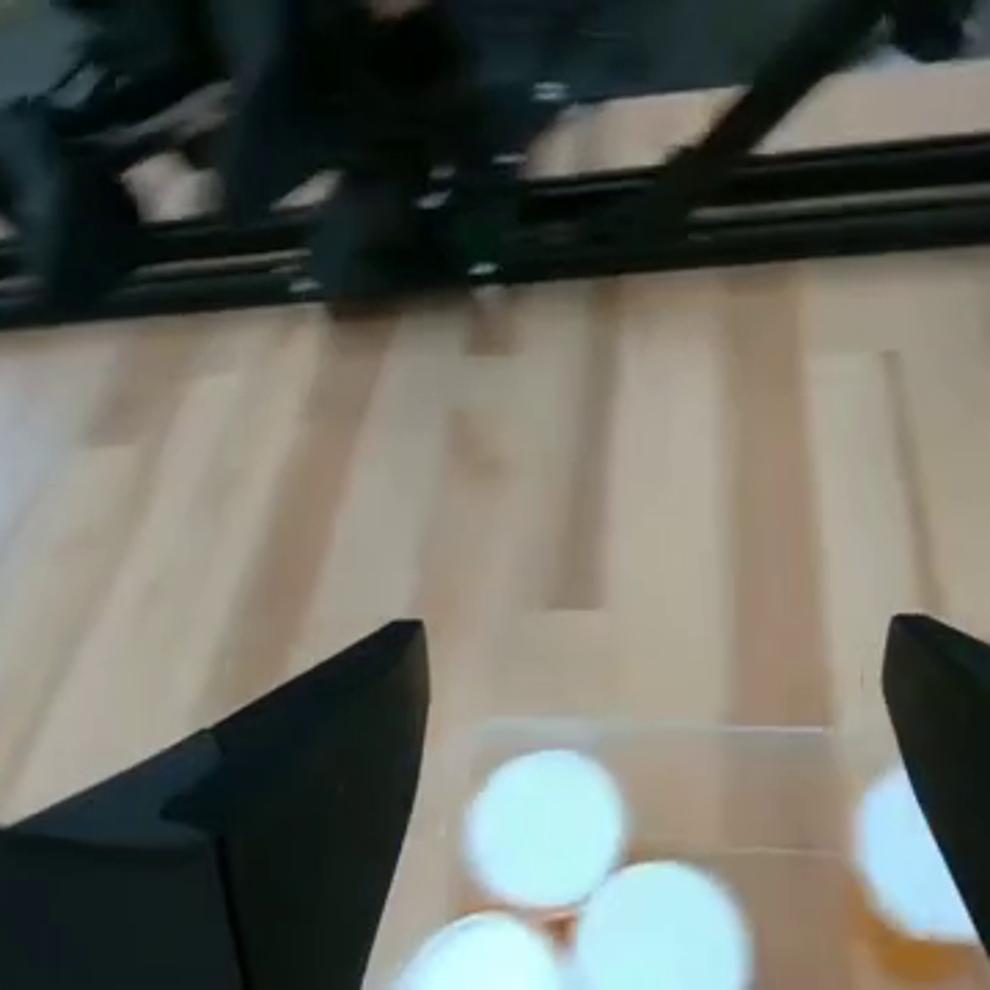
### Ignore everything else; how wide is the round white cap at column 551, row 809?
1.8 inches

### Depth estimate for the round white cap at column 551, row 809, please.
9.8 inches

